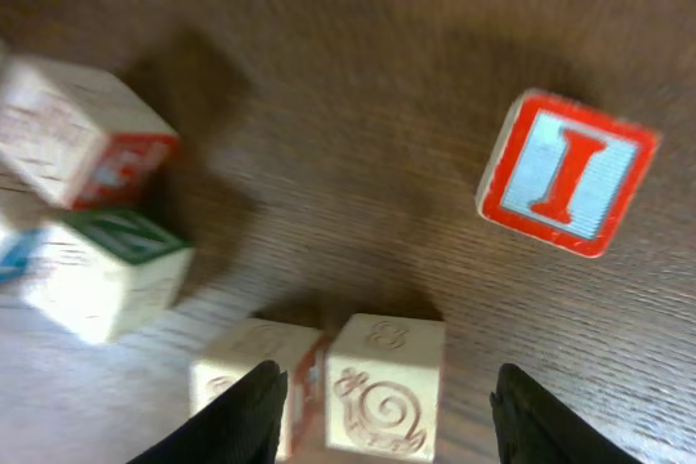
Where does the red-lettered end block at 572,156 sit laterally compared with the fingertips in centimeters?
4 centimetres right
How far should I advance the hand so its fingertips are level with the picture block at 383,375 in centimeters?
Approx. 1 centimetre
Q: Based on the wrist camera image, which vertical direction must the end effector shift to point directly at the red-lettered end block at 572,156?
Up
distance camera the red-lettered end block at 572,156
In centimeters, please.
Approx. 9 centimetres
